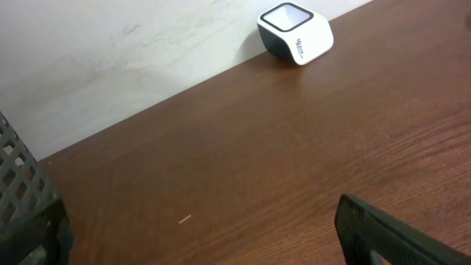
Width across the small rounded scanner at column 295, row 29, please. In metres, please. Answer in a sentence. The physical width of the small rounded scanner at column 295, row 29 comes out to 0.117 metres.
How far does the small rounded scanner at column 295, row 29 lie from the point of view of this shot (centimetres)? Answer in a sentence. The small rounded scanner at column 295, row 29 appears at a camera distance of 47.3 centimetres.
